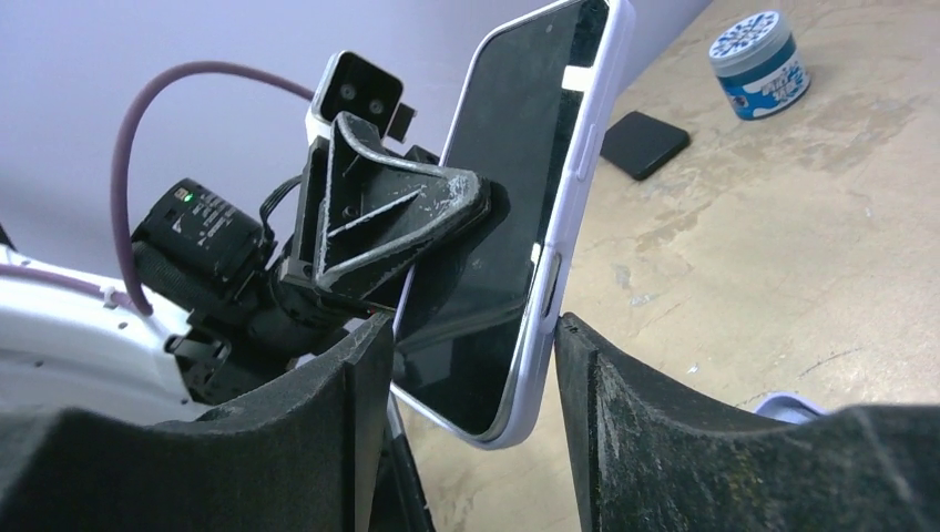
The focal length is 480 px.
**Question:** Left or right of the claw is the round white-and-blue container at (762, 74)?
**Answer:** Right

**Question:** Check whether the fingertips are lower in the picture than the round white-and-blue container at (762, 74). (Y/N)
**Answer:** Y

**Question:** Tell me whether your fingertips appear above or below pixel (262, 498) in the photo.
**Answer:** Above

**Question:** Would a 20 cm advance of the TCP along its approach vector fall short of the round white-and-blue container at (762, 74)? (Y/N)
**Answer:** Y

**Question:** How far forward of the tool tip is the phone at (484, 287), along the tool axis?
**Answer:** Roughly 1.3 cm

